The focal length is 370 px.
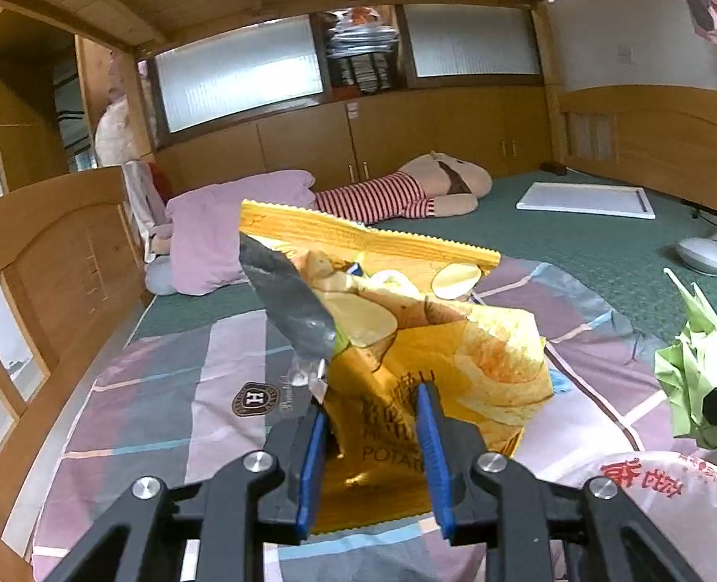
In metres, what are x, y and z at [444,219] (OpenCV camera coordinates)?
(0.286, -0.241, 1.210)

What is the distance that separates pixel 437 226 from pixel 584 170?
3.372 ft

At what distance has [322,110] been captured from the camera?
1.452 metres

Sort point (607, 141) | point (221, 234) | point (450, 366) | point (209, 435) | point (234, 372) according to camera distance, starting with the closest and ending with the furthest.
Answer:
point (450, 366) → point (209, 435) → point (234, 372) → point (221, 234) → point (607, 141)

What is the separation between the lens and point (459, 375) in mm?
115

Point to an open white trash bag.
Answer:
[680, 493]

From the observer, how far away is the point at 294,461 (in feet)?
0.263

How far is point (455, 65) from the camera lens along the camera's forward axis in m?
1.503

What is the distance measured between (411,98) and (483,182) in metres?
0.532

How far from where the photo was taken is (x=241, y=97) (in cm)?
142.8

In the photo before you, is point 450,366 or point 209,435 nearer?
point 450,366

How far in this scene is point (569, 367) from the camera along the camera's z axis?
466 millimetres

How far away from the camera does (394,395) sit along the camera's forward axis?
107 mm

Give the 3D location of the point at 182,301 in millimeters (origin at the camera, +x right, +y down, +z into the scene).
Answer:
(-509, 27, 994)

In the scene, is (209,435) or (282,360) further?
(282,360)

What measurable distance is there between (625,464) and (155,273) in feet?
4.008

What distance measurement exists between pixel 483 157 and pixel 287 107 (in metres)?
0.942

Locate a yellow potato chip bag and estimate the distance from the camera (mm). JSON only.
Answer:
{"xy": [425, 329], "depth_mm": 113}

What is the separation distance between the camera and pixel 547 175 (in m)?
1.584
